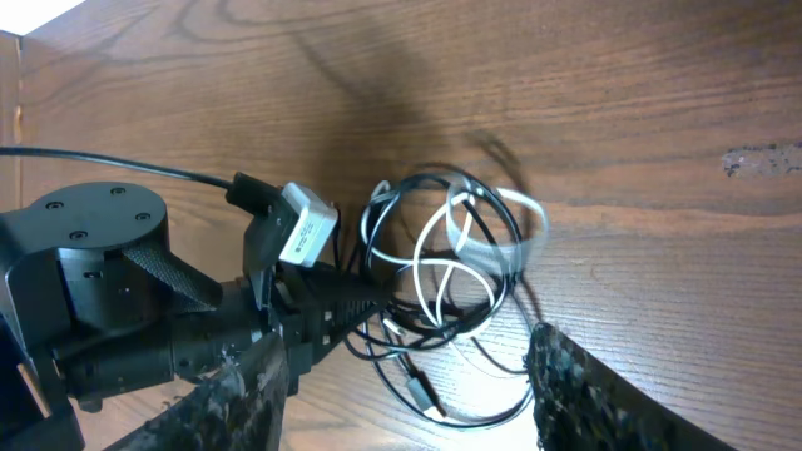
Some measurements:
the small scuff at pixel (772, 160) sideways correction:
20.8 cm to the right
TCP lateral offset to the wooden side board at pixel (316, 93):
8.0 cm to the left
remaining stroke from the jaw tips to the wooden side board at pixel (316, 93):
33.6 cm
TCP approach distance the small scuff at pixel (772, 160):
14.8 cm
